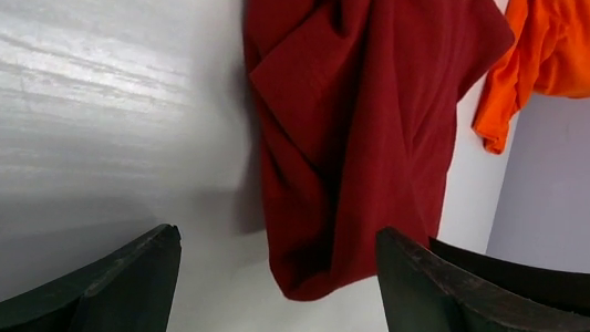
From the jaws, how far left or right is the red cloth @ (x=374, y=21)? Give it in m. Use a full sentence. The TCP must translate sideways to align with the red cloth @ (x=374, y=21), by 0.04 meters right.
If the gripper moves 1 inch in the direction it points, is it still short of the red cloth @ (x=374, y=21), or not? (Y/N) Y
